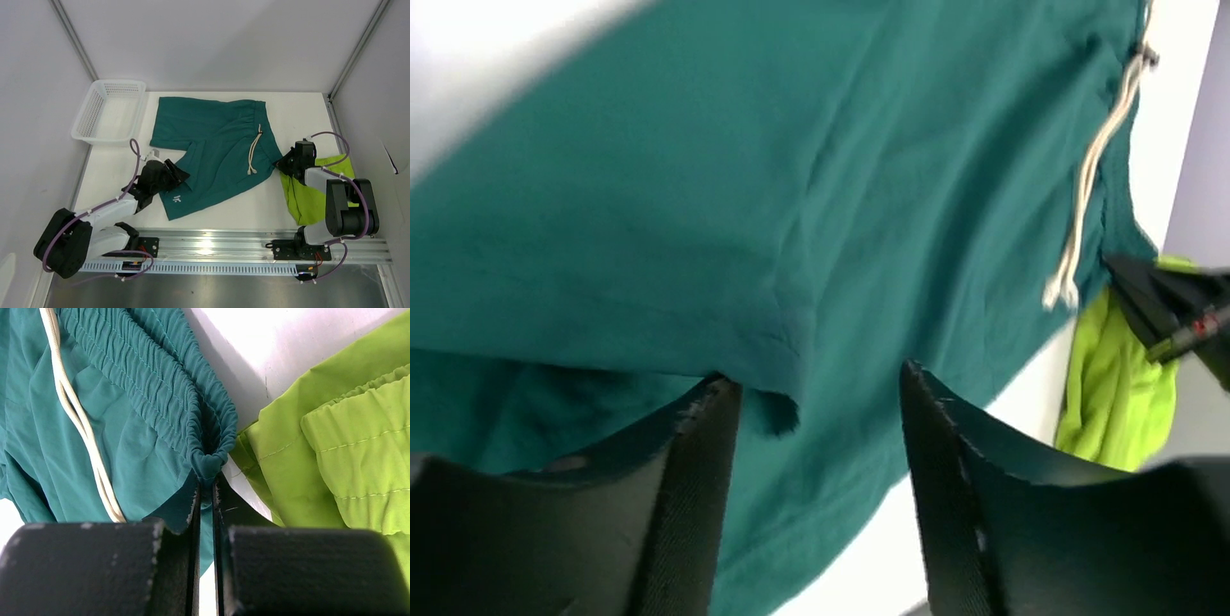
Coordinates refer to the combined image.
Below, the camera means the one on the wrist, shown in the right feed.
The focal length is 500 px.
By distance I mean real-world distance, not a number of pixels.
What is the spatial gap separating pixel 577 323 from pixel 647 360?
0.072ft

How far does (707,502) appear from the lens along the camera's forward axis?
0.107m

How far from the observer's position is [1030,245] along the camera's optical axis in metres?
0.331

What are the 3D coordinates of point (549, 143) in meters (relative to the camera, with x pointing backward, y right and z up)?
(-0.124, -0.069, 0.042)

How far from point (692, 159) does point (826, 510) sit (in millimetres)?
167

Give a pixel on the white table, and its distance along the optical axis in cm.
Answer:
[1163, 126], 55.8 cm

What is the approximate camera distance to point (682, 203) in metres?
0.149

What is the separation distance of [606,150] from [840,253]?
0.107 metres

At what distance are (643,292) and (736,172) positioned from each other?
0.048 metres

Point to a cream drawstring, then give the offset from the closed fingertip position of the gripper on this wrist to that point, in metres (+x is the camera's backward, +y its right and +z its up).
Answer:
[1096, 155], offset (-0.201, 0.194, 0.128)

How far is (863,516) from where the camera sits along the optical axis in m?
0.256

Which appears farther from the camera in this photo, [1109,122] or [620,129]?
[1109,122]

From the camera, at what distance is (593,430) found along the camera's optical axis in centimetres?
14.8

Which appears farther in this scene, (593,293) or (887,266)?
(887,266)

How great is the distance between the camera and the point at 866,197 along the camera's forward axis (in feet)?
0.726

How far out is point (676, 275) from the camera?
15.2cm

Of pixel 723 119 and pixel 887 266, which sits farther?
pixel 887 266

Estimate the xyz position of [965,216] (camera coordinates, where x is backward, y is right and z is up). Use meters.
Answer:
(-0.267, 0.076, 0.050)

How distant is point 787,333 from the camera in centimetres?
18.0
